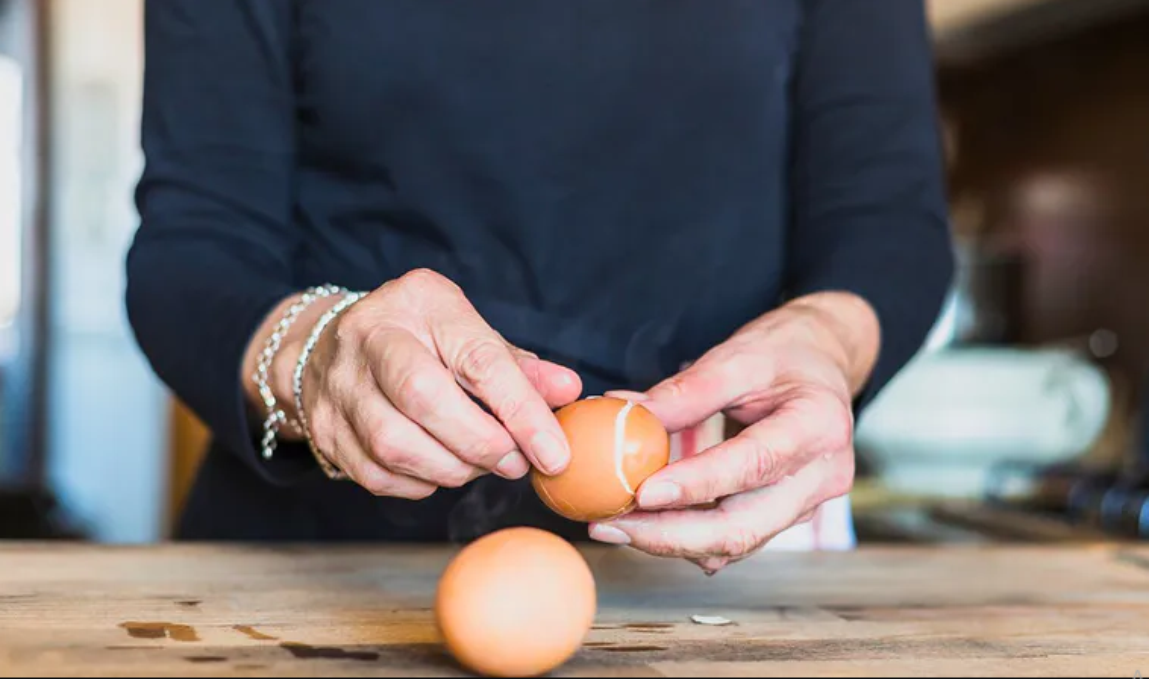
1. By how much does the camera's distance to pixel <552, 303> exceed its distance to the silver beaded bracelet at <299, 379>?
14.8 centimetres.
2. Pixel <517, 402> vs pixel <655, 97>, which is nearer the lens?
Pixel <517, 402>.
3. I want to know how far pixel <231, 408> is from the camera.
70.3 centimetres.
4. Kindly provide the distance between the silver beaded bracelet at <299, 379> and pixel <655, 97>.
23.6 centimetres.
